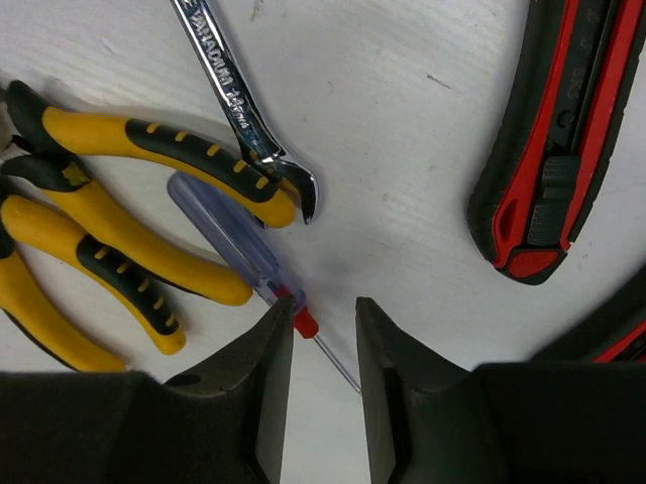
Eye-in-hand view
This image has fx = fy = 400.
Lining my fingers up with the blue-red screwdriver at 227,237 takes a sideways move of 3.4 centimeters to the left.
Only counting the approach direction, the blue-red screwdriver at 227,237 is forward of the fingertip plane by 1.7 centimeters.
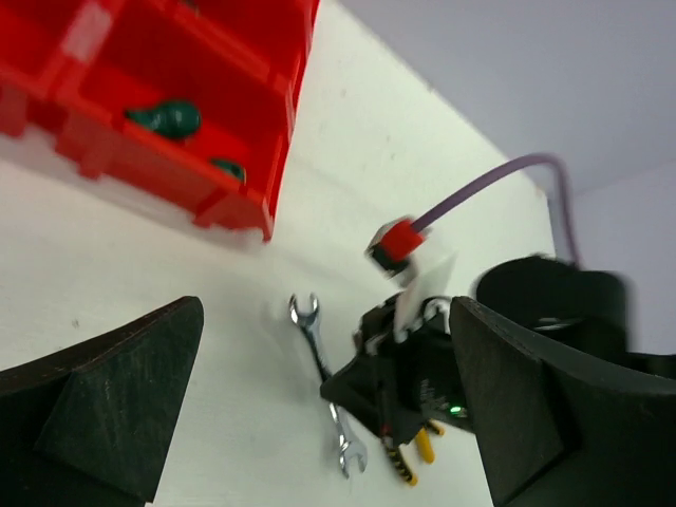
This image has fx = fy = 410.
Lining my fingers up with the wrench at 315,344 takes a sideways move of 1.8 centimeters to the left.
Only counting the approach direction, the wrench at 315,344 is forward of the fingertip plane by 10.0 centimeters.
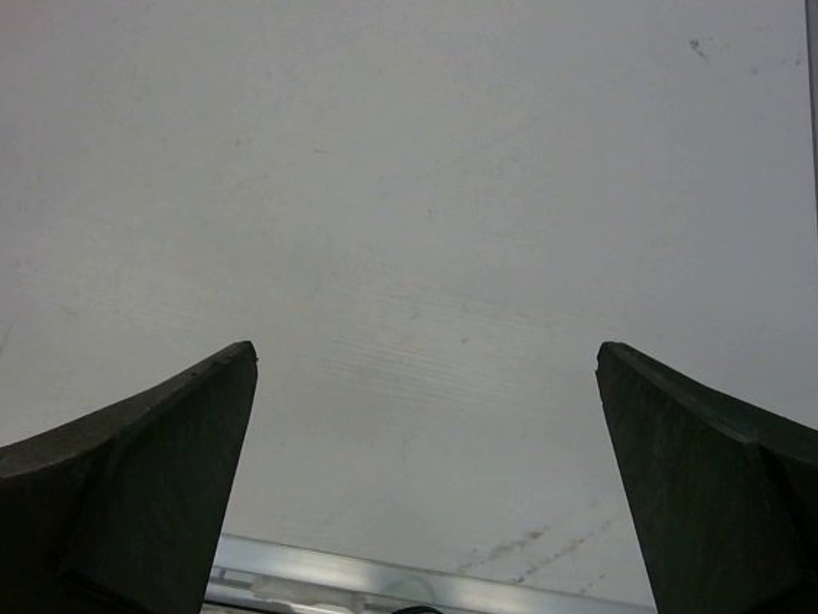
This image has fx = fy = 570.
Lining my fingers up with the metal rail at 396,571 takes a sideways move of 2.0 centimeters to the left.
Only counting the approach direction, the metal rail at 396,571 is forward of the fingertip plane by 1.4 centimeters.
